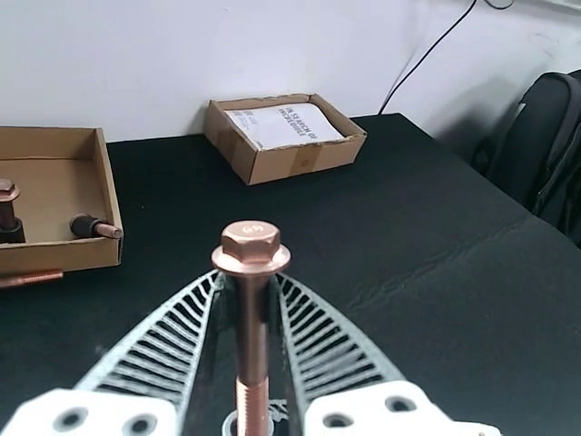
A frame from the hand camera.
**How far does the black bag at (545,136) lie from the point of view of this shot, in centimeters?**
About 94.3 cm from the camera.

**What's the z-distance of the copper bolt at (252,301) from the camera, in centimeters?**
Approximately 12.3 cm.

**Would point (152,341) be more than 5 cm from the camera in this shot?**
yes

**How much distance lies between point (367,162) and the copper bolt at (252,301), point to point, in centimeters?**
They're about 68.2 cm apart.

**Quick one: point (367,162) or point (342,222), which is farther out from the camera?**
Point (367,162) lies farther out.

